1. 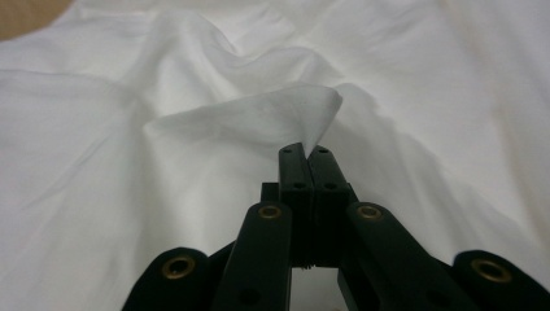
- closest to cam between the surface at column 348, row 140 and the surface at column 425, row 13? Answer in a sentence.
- It's the surface at column 348, row 140.
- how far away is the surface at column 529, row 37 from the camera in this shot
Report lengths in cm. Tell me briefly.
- 21.4 centimeters, roughly.
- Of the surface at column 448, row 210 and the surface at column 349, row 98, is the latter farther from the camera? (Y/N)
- Y
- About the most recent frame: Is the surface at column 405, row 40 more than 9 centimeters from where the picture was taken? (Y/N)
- Y
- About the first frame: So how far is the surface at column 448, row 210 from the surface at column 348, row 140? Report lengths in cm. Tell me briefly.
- 6.5 centimeters or so.
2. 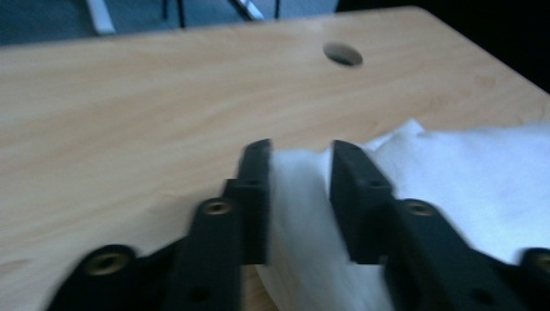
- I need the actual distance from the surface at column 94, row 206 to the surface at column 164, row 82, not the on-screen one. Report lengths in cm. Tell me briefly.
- Approximately 12.5 centimeters.
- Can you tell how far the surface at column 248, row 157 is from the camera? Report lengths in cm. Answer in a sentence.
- It's 9.8 centimeters away.
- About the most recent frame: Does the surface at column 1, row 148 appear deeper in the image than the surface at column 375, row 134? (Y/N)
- N
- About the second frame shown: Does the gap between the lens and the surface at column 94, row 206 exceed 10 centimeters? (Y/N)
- Y
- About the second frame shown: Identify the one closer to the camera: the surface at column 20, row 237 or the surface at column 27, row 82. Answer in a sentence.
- That would be the surface at column 20, row 237.
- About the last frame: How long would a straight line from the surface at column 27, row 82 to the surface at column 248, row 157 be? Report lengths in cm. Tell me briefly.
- ~23.3 centimeters
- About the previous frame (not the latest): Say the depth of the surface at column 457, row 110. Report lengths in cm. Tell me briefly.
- 18.3 centimeters.
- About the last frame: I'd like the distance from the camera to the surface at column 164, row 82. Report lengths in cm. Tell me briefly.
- 25.0 centimeters, roughly.
